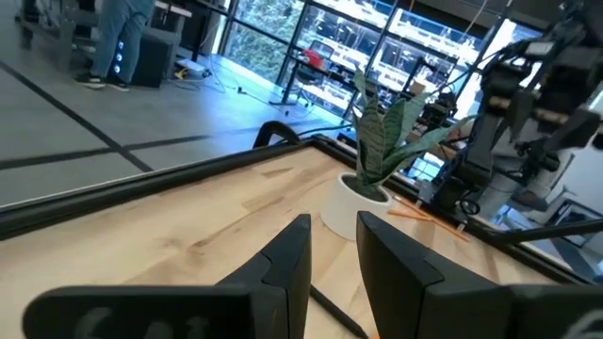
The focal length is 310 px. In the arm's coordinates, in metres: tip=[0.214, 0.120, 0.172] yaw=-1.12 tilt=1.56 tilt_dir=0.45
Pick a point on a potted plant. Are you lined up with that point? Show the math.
Potted plant: pixel (383, 126)
Where the gripper would land, going straight down: below the picture
Gap right in the picture ≈ 0.105 m
Gap up in the picture ≈ 0.335 m
Picture right, in the arm's axes = (cos(yaw), sin(yaw)) = (cos(-1.12), sin(-1.12)) = (0.436, -0.900)
Picture up, in the arm's axes = (-sin(yaw), cos(yaw)) = (0.900, 0.436)
Move = gap right × picture right + gap up × picture up = 0.105 × (0.436, -0.900) + 0.335 × (0.900, 0.436) = (0.347, 0.052) m
New position = tip + move = (0.214, 0.120) + (0.347, 0.052) = (0.561, 0.172) m
Length of the move = √(0.347² + 0.052²) = 0.351 m
Lined up (within 0.02 m)? 0.351 ≥ 0.02, so no
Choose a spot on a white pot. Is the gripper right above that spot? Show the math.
White pot: pixel (346, 201)
Where the gripper would land, going straight down: below the picture
Gap right in the picture ≈ 0.104 m
Gap up in the picture ≈ 0.326 m
Picture right, in the arm's axes = (cos(yaw), sin(yaw)) = (cos(-1.12), sin(-1.12)) = (0.436, -0.900)
Picture up, in the arm's axes = (-sin(yaw), cos(yaw)) = (0.900, 0.436)
Move = gap right × picture right + gap up × picture up = 0.104 × (0.436, -0.900) + 0.326 × (0.900, 0.436) = (0.339, 0.049) m
New position = tip + move = (0.214, 0.120) + (0.339, 0.049) = (0.553, 0.169) m
Length of the move = √(0.339² + 0.049²) = 0.343 m
Lined up (within 0.02 m)? 0.343 ≥ 0.02, so no
